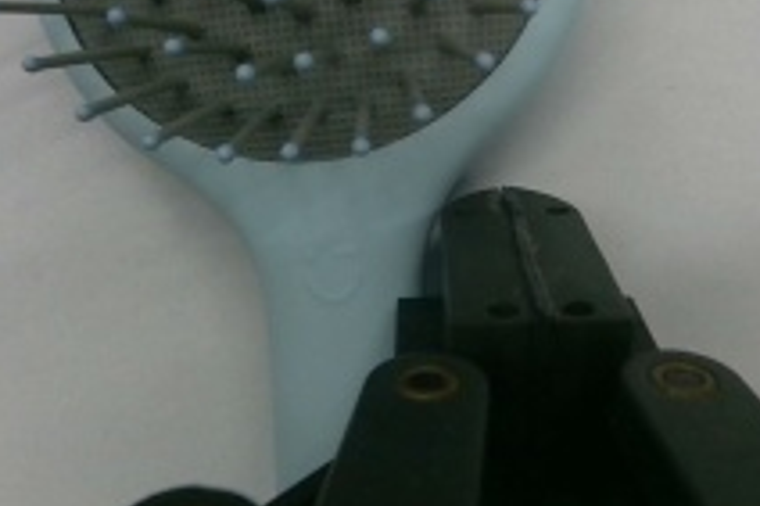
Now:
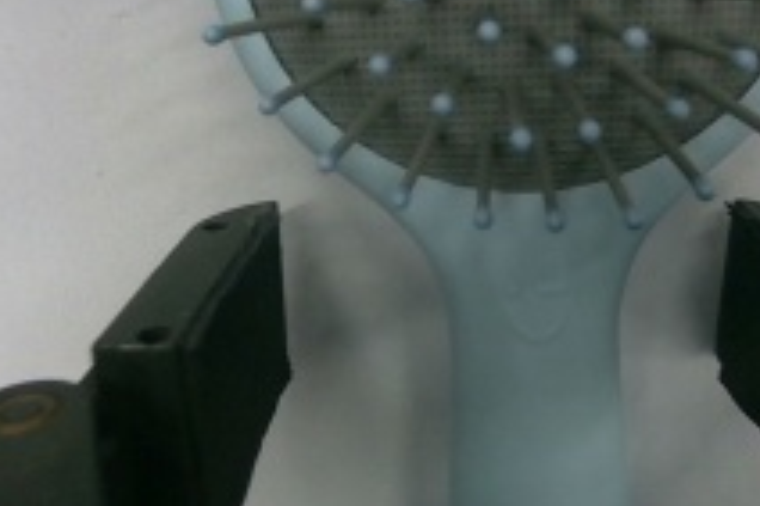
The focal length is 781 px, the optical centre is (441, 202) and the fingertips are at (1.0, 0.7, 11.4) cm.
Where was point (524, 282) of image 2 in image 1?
[320, 246]
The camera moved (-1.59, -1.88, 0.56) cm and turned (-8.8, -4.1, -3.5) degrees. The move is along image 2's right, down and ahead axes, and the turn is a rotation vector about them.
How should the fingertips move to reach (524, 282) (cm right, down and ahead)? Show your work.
Match in image 1: (320, 246)
Lens distortion: small
With the camera's turn undone = (320, 246) rotated by (8.8, 4.1, 3.5) degrees = (378, 120)
Disparity in y = 120 − 282 = -162 px
Pixels from centre = 120 − 202 = -82 px
Depth = (focal length × move down − pixels from centre × move ahead) / disparity = (781 × (-1.88) − (-82) × 0.56) / (-162) = (-1468.28 − (-45.92)) / (-162) = -1422.36 / (-162) = 8.8 cm
Right of the camera = (x − centre x) × depth / focal length = (524 − 441) × 8.8 / 781 = 0.9 cm
Down from the camera = (y − centre y) × depth / focal length = (282 − 202) × 8.8 / 781 = 0.9 cm
From the fingertips = (right, down, depth) − fingertips = (0.9, 0.9, 8.8) − (1.0, 0.7, 11.4) = (-0.1, 0.2, -2.6) cm
Is that point where the fingertips would close? maybe
